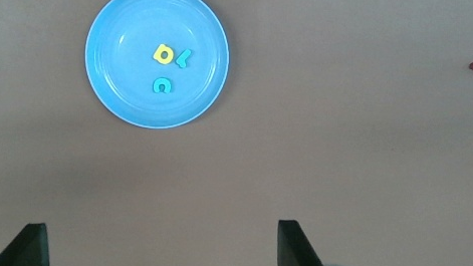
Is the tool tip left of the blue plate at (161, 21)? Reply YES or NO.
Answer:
NO
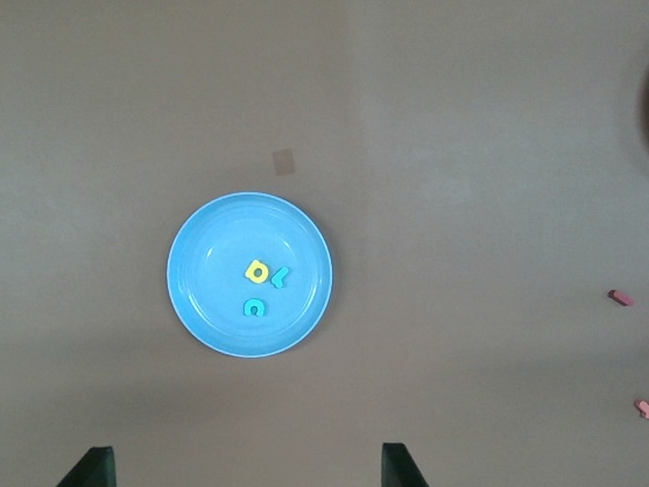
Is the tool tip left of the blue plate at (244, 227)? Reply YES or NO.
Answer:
NO
